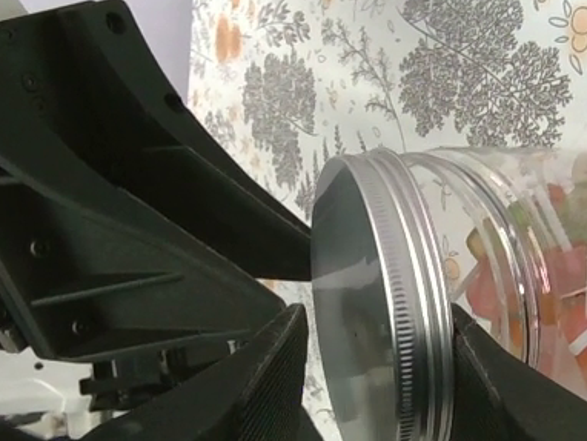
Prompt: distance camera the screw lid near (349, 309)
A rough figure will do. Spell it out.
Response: fifteen centimetres

